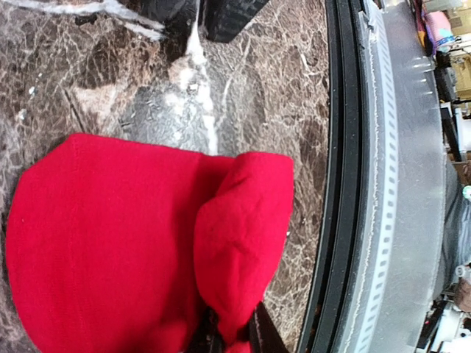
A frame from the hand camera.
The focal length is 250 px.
The horizontal and vertical correction to target the red fabric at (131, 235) is 0.034m to the left and 0.036m up.
Horizontally, the black edge rail at (334, 272) is offset from the gripper to the right.
The remaining forward travel before the fingers are even with the black edge rail at (334, 272) is 0.049m.
